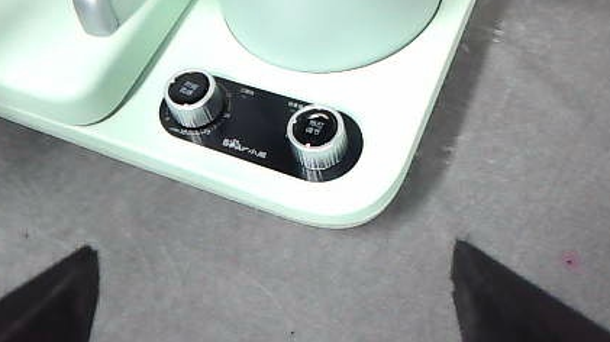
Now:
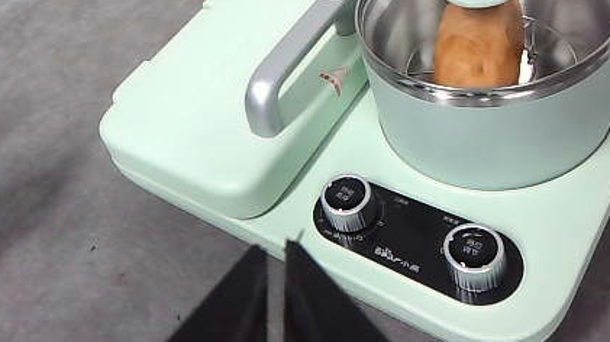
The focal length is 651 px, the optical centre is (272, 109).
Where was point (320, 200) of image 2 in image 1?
[165, 98]
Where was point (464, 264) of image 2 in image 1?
[308, 144]
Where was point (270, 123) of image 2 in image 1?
[103, 21]
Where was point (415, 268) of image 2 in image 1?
[262, 155]
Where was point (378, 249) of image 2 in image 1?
[226, 141]
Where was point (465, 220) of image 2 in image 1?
[307, 103]
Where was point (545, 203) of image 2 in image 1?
[382, 80]
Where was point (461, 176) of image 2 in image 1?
[303, 60]
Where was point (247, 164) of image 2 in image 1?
[82, 66]
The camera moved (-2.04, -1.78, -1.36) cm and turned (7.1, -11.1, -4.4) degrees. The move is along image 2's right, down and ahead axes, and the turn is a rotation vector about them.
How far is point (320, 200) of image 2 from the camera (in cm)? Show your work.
In image 1: (165, 98)
Lens distortion: small
Corrected for the turn = (165, 98) rotated by (-7.1, 11.1, 4.4) degrees = (290, 175)
Disparity in x = 290 - 320 = -30 px
Pixels from centre = 290 - 272 = 18 px
Depth = (focal length * move right - pixels from centre * move ahead) / disparity = (651 * (-2.04) - 18 * (-1.36)) / (-30) = (-1328.04 - (-24.48)) / (-30) = -1303.56 / (-30) = 43.5 cm
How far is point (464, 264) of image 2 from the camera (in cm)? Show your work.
In image 1: (308, 144)
Lens distortion: small
Corrected for the turn = (308, 144) rotated by (-7.1, 11.1, 4.4) degrees = (433, 236)
Disparity in x = 433 - 464 = -31 px
Pixels from centre = 433 - 272 = 161 px
Depth = (focal length * move right - pixels from centre * move ahead) / disparity = (651 * (-2.04) - 161 * (-1.36)) / (-31) = (-1328.04 - (-218.96)) / (-31) = -1109.08 / (-31) = 35.8 cm
